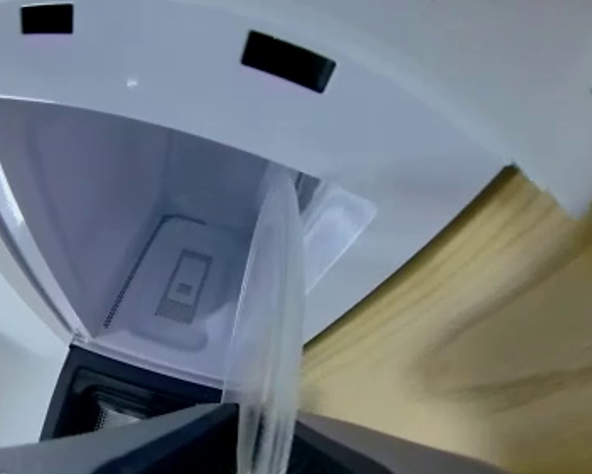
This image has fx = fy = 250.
- How distant is point (36, 238) from point (102, 248)? I need it in metres. A rough figure will do.
= 0.12
- Estimate depth: point (208, 186). I need it in metres. A rough figure will do.
= 0.41
- Distance of point (63, 314) from the lens? I need it in metres. A rough figure will do.
= 0.19
- How far away does point (102, 248) sit from the point where this was shot? I need it in metres. A rough figure will do.
= 0.23
- Find out if point (297, 118) is farther than 0.05 meters from the camera
Answer yes or no.
= yes
